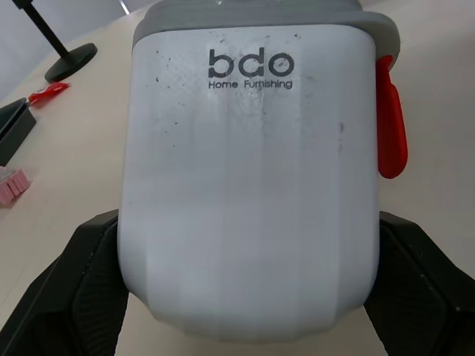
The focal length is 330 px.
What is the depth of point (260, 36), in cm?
7.3
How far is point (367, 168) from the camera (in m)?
0.070
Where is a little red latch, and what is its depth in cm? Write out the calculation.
Location: (391, 128)
Edges: (389, 56), (394, 177)
Size in pixels = √((394 - 389)² + (177 - 56)²) = 121 px
True size ≈ 3.2 cm
Depth = focal length · true size / size in pixels = 330 · 3.2 / 121 = 8.7 cm
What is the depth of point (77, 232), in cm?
7.5
